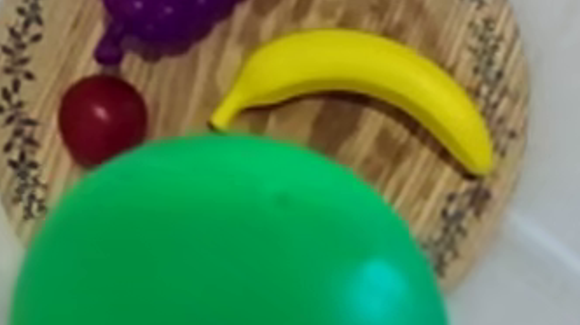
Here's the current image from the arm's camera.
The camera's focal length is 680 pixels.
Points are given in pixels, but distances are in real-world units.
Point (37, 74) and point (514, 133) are 11.7 in apart.
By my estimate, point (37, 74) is 15.9 in from the camera.
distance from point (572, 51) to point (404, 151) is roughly 5.2 in
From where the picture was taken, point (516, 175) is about 15.4 in away.
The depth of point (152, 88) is 16.2 in.
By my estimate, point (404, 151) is 15.9 in from the camera.
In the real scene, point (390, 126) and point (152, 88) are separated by 5.8 in, point to point.
